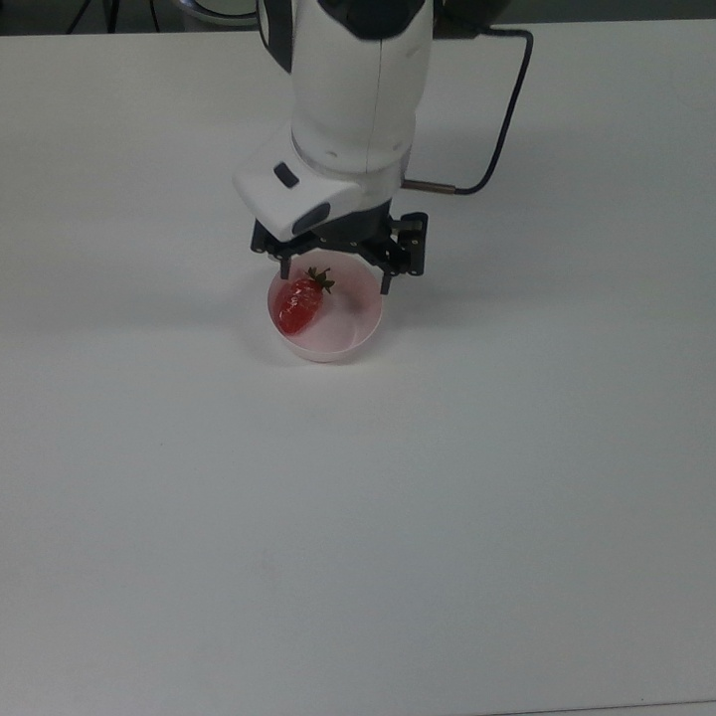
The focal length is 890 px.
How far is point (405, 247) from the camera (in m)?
0.73
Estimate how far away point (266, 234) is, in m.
0.75
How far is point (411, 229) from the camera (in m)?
0.72
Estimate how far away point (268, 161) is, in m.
0.62
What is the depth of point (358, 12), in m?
0.50
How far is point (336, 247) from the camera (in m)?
0.75
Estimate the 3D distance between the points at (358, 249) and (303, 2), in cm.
25.2
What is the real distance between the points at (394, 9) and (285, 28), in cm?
9.3
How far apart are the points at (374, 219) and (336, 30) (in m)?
0.20
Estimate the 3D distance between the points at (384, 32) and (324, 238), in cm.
21.6
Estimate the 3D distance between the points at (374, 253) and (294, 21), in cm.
23.6
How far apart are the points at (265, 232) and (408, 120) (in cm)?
20.2
